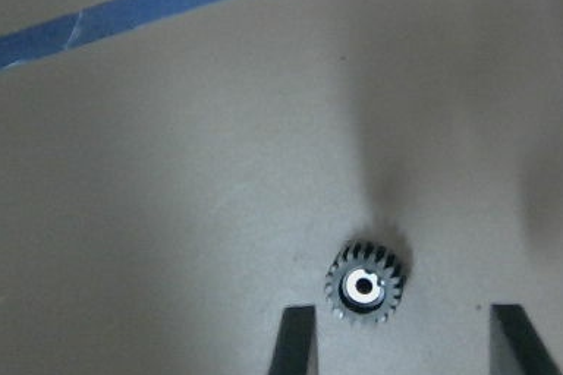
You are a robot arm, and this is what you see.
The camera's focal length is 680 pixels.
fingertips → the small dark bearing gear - 3 cm
